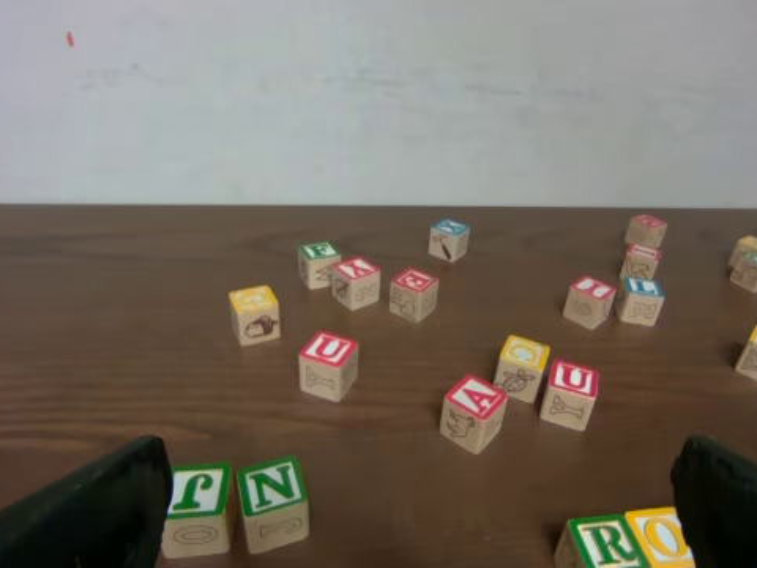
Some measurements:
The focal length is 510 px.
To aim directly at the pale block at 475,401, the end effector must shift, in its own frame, down.
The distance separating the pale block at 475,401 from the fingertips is 0.22 meters.
